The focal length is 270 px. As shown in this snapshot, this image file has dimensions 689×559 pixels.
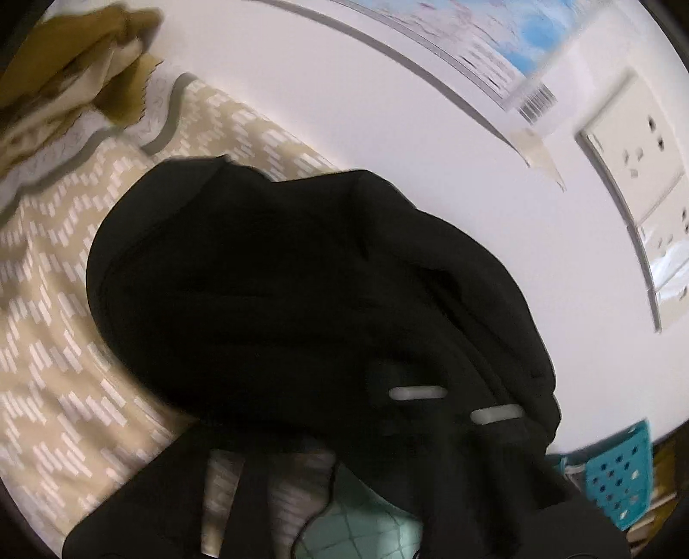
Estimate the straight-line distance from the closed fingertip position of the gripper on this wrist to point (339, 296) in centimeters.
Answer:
2.7

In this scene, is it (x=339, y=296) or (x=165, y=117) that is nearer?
(x=339, y=296)

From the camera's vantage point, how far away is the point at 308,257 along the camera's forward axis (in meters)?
0.14

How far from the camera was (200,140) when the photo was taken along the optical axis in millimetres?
190

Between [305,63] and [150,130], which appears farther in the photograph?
[150,130]

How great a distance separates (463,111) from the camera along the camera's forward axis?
0.13 meters

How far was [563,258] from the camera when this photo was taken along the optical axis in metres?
0.15

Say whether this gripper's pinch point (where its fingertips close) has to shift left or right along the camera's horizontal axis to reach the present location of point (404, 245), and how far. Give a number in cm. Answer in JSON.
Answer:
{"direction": "right", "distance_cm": 3.2}

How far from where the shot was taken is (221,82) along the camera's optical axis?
16.8 cm

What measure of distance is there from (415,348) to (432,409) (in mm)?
33

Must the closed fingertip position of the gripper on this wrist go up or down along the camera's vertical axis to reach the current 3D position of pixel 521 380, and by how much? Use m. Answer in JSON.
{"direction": "down", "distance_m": 0.041}

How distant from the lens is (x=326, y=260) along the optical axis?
14.3 centimetres

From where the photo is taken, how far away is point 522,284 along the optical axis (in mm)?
183

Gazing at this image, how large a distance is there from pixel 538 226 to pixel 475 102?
0.10 meters

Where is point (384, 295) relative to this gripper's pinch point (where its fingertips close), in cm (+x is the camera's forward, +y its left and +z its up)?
(1.0, -1.9, 2.7)

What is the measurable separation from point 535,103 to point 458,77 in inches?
2.06

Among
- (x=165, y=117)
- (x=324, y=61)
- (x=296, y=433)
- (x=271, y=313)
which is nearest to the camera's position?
(x=296, y=433)

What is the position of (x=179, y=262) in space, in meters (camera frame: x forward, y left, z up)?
(0.108, 0.079, 0.007)

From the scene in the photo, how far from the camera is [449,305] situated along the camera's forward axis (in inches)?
6.09

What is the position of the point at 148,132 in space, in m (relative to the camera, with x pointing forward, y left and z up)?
(0.196, 0.216, 0.158)

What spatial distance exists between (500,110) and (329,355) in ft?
0.57

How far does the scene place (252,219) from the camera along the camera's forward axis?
141mm

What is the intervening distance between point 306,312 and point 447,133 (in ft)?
0.46

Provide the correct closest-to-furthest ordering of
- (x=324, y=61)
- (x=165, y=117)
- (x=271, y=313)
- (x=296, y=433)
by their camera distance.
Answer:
(x=296, y=433), (x=271, y=313), (x=324, y=61), (x=165, y=117)

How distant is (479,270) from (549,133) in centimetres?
10.6

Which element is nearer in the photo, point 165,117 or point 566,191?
point 566,191

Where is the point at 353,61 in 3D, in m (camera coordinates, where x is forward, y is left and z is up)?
(0.134, -0.004, 0.144)
